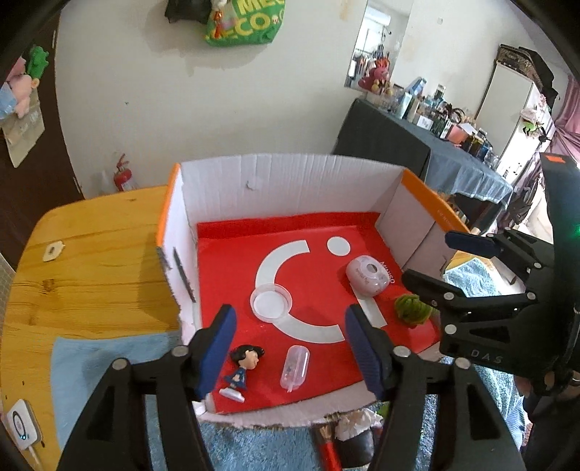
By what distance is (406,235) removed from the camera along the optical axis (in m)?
0.269

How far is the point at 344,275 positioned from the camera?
0.258 meters

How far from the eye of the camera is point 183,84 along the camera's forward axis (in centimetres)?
77.7

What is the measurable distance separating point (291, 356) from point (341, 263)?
0.145 metres

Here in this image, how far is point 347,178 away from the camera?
0.824 feet

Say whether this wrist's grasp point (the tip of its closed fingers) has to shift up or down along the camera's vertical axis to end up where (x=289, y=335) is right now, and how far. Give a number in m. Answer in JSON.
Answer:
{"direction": "down", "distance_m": 0.045}

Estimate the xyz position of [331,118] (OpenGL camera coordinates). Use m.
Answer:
(0.240, 0.784, -1.133)

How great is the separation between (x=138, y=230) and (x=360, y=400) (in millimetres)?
326

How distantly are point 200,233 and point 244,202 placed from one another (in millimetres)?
64

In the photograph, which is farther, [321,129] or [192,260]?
[321,129]

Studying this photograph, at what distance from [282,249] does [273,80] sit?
107.4 cm

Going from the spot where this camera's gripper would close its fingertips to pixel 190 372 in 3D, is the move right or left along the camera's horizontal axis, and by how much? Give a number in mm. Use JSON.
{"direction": "left", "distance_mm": 37}

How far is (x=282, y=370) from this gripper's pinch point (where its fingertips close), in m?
0.085

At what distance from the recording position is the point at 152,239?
0.830 feet

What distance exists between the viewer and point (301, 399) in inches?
6.31

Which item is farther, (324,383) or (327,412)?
(324,383)

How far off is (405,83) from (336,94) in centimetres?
49.0

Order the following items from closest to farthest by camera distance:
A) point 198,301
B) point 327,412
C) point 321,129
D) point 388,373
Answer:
1. point 388,373
2. point 327,412
3. point 198,301
4. point 321,129

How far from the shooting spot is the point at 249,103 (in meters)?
0.964

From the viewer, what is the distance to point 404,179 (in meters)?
0.257

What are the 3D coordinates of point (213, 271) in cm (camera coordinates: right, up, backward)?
(-8.5, -2.2, -23.3)

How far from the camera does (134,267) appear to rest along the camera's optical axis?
0.222 meters

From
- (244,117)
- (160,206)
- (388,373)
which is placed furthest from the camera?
(244,117)

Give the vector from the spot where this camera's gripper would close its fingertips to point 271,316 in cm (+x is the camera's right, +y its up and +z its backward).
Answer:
(-1.9, -2.9, -8.0)

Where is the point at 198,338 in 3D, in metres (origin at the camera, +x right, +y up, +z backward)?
(-0.039, -0.037, -0.083)

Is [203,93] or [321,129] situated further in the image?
[321,129]

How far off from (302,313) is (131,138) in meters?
1.320
